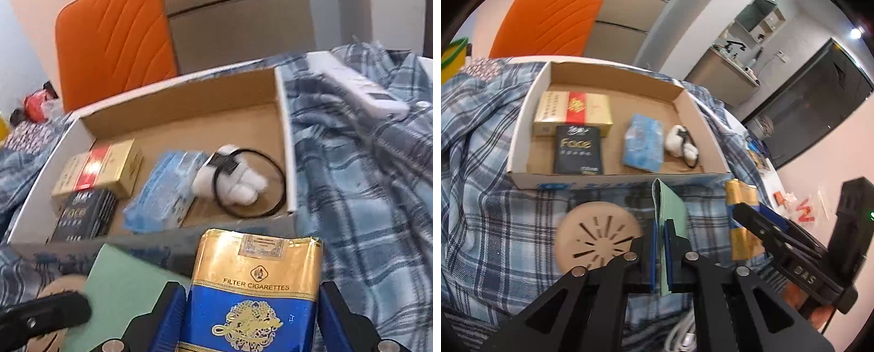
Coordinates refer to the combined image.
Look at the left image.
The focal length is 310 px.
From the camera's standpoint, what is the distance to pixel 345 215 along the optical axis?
0.610 ft

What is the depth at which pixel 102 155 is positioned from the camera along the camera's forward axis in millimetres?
289

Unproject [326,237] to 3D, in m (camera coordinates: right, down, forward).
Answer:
(0.070, 0.038, 0.181)

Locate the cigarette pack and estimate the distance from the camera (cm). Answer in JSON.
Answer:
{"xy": [245, 341], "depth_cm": 9.8}

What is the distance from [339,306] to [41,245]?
0.215 metres

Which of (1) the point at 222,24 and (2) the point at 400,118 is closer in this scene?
(2) the point at 400,118

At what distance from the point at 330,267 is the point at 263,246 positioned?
6.3 cm

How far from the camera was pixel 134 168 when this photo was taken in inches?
11.07

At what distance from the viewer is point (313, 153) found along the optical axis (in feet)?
0.765

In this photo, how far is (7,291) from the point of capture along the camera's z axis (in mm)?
234

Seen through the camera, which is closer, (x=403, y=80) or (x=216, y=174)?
(x=216, y=174)

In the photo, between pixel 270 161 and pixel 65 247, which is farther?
pixel 270 161

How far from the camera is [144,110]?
0.330 meters

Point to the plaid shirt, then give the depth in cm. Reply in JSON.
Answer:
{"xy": [423, 251], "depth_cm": 14.9}

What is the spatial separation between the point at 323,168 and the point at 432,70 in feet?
0.754

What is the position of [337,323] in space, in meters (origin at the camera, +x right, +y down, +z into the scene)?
(0.037, 0.045, 0.081)

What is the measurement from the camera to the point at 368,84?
25.8 centimetres

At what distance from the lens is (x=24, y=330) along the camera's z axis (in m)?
0.109

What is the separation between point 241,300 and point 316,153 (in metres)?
0.159
